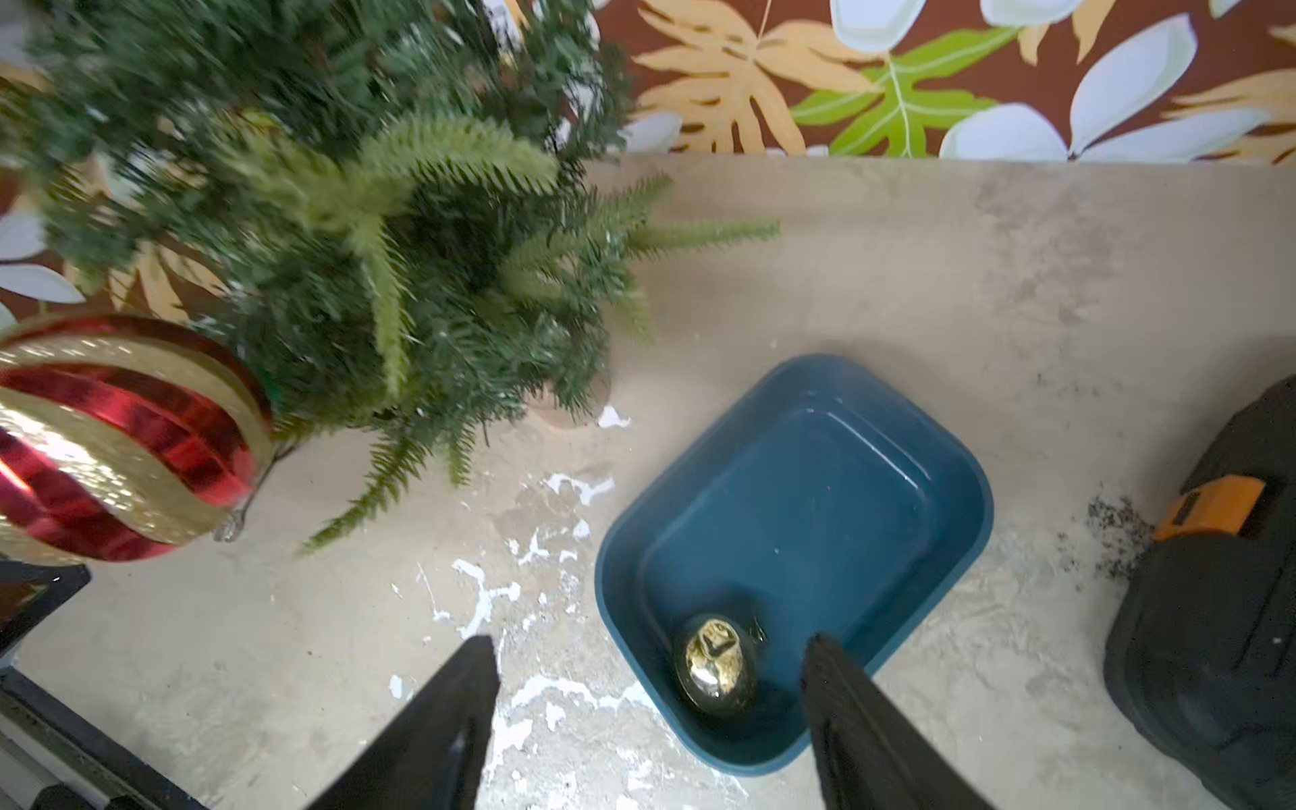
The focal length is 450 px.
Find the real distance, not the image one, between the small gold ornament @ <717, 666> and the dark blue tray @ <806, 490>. 144 mm
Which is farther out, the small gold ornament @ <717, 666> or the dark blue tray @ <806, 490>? the dark blue tray
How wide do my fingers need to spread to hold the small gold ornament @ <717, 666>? 52 mm
